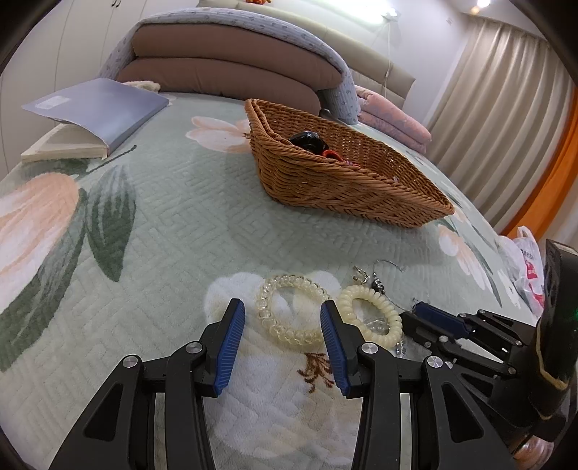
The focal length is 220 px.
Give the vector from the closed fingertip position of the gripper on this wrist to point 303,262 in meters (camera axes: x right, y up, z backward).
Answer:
(0.015, 0.023, -0.038)

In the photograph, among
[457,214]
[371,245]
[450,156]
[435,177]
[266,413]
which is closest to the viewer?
[266,413]

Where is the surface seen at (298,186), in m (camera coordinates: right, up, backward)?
(0.012, 0.052, -0.185)

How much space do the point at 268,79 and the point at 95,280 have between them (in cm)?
62.3

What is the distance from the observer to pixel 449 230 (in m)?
0.363

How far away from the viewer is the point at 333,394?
105 mm

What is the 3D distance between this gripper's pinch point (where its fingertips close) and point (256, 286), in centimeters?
2.3

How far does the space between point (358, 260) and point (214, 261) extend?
12.2 centimetres

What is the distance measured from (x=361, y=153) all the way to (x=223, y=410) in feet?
1.276

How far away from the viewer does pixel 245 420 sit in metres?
0.083

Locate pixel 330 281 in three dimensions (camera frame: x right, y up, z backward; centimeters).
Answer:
(3.4, -2.6, -16.4)

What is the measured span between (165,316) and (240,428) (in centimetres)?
7.1

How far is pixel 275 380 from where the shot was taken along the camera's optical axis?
0.103 meters

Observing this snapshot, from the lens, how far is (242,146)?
0.913 ft

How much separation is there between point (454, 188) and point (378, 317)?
1208 mm

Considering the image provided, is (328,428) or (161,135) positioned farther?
(161,135)

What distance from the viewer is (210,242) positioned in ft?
0.497

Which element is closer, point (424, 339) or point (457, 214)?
point (424, 339)

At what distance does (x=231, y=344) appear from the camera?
0.290 feet

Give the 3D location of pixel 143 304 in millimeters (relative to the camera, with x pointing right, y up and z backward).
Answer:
(-79, -32, -105)

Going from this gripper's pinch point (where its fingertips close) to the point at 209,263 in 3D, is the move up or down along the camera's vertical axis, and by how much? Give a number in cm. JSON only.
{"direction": "up", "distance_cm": 2.4}

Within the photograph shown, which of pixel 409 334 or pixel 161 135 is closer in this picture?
pixel 409 334

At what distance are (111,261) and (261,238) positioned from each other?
4.41 inches

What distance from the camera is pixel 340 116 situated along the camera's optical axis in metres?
0.689

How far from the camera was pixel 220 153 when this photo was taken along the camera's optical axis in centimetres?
24.6

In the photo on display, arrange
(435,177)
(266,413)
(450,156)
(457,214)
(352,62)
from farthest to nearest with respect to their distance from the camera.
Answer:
(450,156)
(352,62)
(435,177)
(457,214)
(266,413)

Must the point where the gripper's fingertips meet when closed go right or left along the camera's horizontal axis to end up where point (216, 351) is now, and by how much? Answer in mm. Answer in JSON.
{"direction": "left", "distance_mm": 25}
